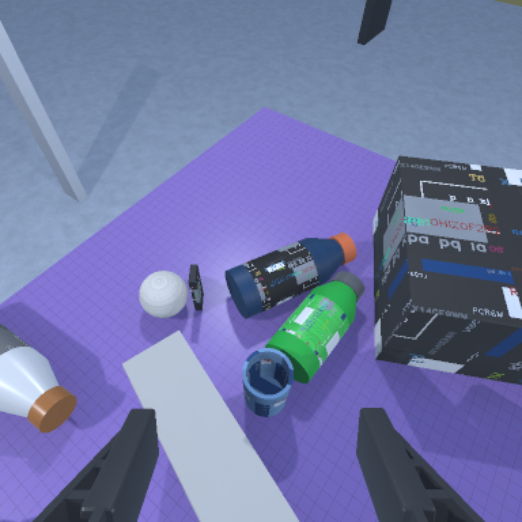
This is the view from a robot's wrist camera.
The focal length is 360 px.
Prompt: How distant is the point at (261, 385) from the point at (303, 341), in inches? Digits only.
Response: 2.2

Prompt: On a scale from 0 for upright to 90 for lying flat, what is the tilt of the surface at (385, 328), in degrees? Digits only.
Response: 0

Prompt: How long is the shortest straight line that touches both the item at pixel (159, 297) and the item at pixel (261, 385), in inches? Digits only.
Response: 3.3

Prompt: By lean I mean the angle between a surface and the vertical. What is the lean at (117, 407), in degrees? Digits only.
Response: 90

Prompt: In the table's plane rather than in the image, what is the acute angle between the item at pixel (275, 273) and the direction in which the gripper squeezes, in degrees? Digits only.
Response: 27

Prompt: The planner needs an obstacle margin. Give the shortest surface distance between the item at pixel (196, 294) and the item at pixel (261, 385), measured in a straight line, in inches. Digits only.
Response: 3.1

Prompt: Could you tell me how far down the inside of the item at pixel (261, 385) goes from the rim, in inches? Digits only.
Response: 2.0

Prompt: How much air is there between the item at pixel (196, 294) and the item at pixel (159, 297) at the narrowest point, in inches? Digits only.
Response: 0.2

